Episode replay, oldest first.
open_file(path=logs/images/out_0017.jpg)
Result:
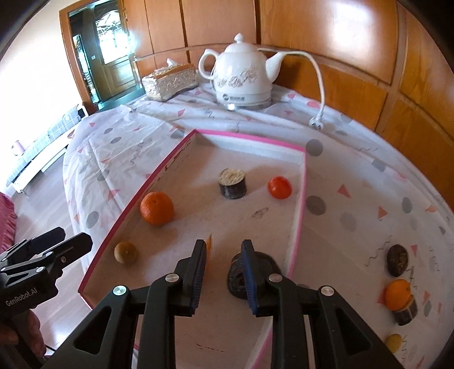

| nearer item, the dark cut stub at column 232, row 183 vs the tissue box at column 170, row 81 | The dark cut stub. |
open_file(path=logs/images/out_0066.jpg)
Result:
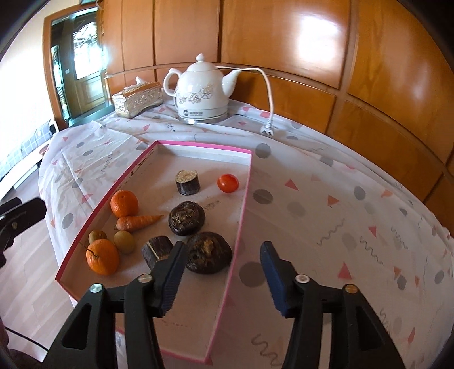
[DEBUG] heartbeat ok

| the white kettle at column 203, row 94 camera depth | 38.1cm. |
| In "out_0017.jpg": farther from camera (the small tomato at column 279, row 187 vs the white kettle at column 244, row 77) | The white kettle. |
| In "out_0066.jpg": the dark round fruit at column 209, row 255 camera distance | 16.1cm. |
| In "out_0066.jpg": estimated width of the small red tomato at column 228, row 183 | 3.0cm. |
